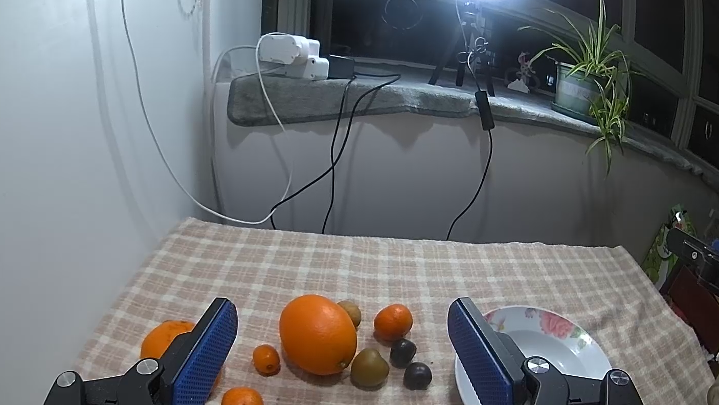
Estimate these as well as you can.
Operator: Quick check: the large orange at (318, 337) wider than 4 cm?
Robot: Yes
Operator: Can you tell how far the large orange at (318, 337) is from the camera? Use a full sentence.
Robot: Judging by eye, the large orange at (318, 337) is 23.9 cm from the camera.
